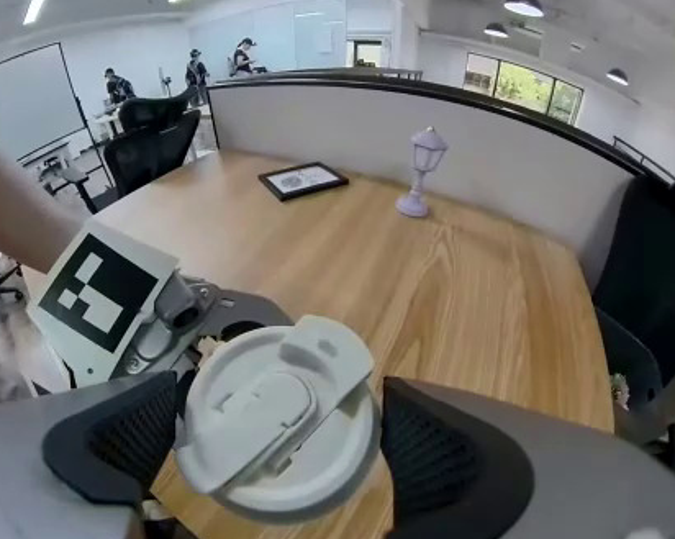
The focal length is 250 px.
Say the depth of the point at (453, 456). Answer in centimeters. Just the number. 4.7
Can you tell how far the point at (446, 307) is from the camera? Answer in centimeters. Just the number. 39.1
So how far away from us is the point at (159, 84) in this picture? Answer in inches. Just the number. 138.3
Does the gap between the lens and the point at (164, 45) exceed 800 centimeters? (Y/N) N
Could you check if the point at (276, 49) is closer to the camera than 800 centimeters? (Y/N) Y
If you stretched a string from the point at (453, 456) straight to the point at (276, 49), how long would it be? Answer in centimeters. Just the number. 591.0
